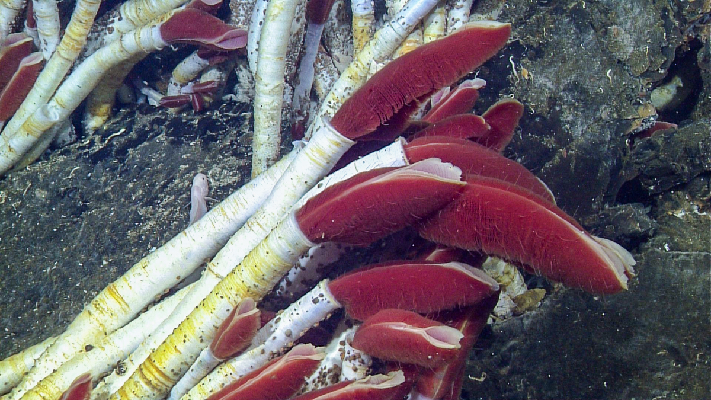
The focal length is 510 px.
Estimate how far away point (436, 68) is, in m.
0.522
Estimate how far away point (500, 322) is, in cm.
67.2
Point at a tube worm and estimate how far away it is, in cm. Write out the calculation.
Pixel: (362, 306)
Opposite edges: (185, 397), (470, 268)
Size in the image = √((470 - 185)² + (397 - 268)²) = 313 px
Actual size ≈ 32.0 cm
Distance from the camera = focal length × actual size / size in the image = 510 × 32.0 / 313 = 52.1 cm
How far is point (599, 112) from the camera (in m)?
0.759
